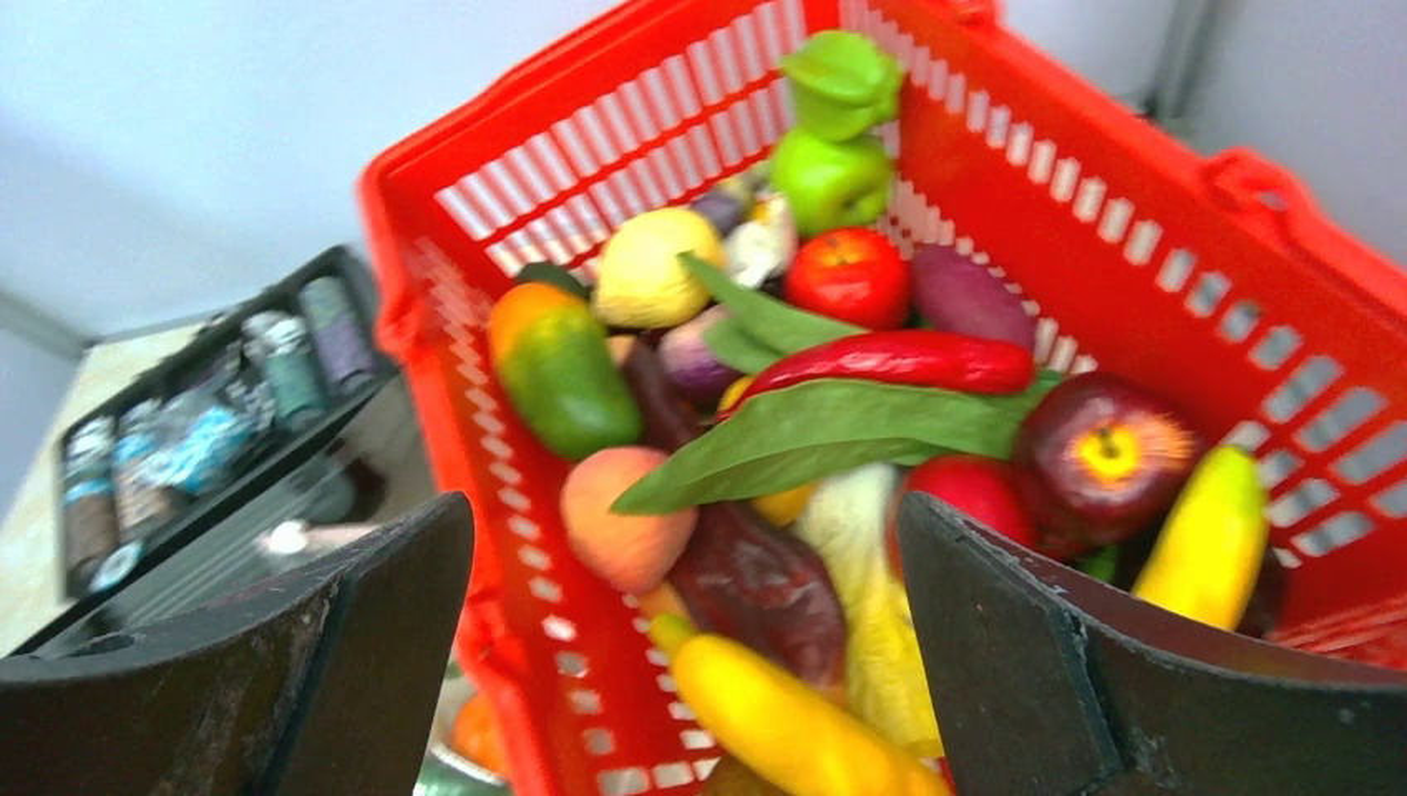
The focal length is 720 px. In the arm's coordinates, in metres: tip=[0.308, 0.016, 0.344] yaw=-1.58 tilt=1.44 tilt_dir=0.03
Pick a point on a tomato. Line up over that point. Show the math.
Tomato: at (847, 277)
Where the gripper would land: (824, 688)
Offset right in the image: about 0.035 m
Offset up in the image: about 0.224 m
Image right, in the arm's axes = (cos(yaw), sin(yaw)) = (cos(-1.58), sin(-1.58)) = (-0.009, -1.000)
Image up, in the arm's axes = (-sin(yaw), cos(yaw)) = (1.000, -0.009)
Move = offset right * image right + offset up * image up = 0.035 * (-0.009, -1.000) + 0.224 * (1.000, -0.009) = (0.224, -0.037) m
New position = tip + move = (0.308, 0.016) + (0.224, -0.037) = (0.532, -0.021) m
Length of the move = sqrt(0.224^2 + (-0.037)^2) = 0.227 m
Lined up before moving (within 0.02 m)? 0.227 >= 0.02, so no
